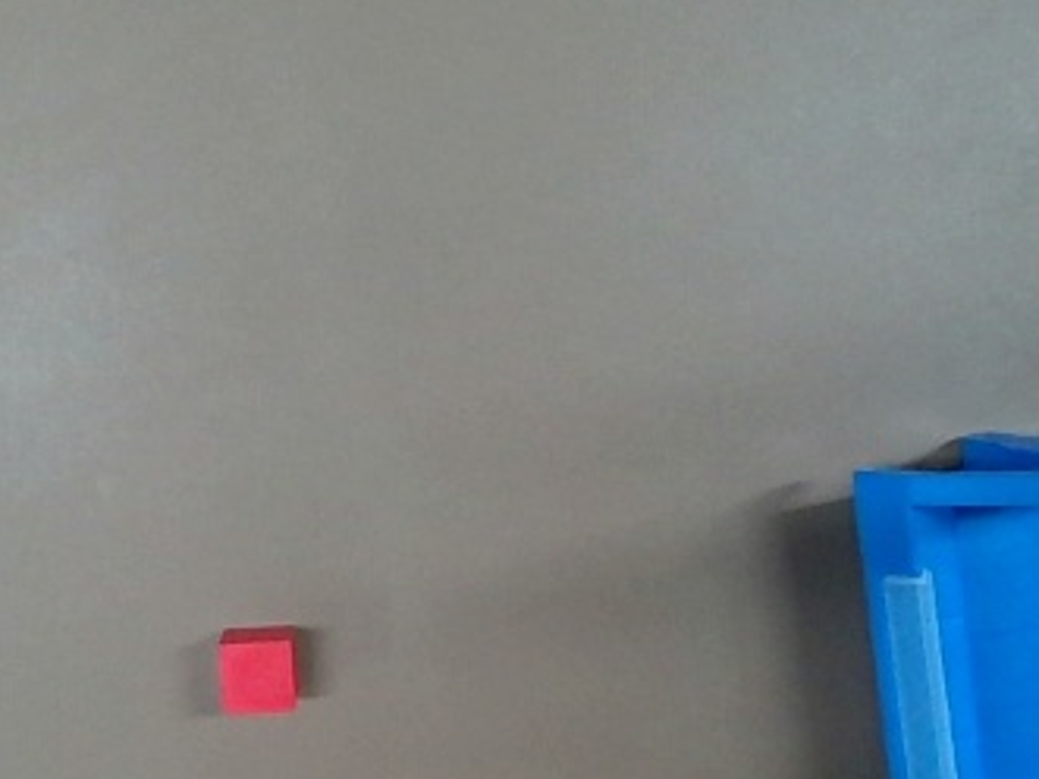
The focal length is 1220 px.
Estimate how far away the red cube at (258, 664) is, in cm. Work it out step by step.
Physical size ≈ 3.8 cm
Endpoints: (258, 629), (258, 711)
Size in pixels = 711 - 629 = 82 px
Distance from the camera = focal length * physical size / size in pixels = 1220 * 3.8 / 82 = 56.5 cm
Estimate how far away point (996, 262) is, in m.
0.584
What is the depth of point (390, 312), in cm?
58.3
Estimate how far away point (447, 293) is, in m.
0.582
